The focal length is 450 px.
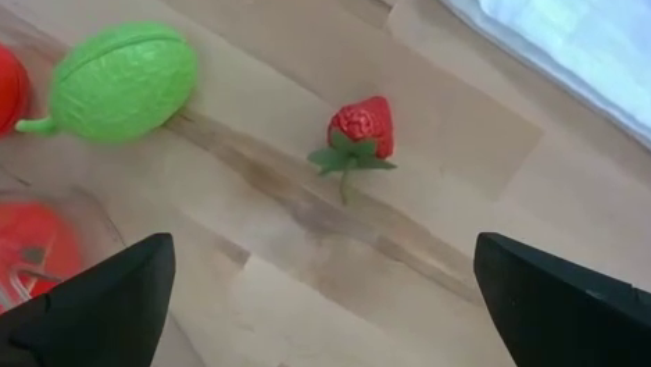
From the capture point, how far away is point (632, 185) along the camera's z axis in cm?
23.8

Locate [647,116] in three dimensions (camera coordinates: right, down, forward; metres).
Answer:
(0.154, -0.033, 0.226)

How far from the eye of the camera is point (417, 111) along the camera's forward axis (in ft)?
0.761

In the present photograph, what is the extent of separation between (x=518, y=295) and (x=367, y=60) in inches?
6.15

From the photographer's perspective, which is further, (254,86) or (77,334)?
(254,86)

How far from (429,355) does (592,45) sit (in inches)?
6.86

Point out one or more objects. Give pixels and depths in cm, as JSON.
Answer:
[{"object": "small strawberry", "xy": [360, 132], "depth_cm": 20.2}, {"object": "white cloth", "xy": [604, 22], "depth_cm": 22.1}]

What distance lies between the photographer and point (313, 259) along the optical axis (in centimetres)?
23.9

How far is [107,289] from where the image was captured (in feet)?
0.234

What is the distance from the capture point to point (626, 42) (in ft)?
0.731

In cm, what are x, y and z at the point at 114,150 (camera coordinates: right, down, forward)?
(-11.1, -1.7, 23.1)

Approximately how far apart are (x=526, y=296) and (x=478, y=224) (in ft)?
0.483

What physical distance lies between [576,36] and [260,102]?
0.511 ft

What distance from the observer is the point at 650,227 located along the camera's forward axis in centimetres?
24.1

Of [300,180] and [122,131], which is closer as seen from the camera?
[122,131]

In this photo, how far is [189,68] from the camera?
20.3 cm

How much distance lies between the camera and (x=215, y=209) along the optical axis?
23.5cm

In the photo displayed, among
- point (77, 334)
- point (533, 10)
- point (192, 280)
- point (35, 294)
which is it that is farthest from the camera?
point (192, 280)
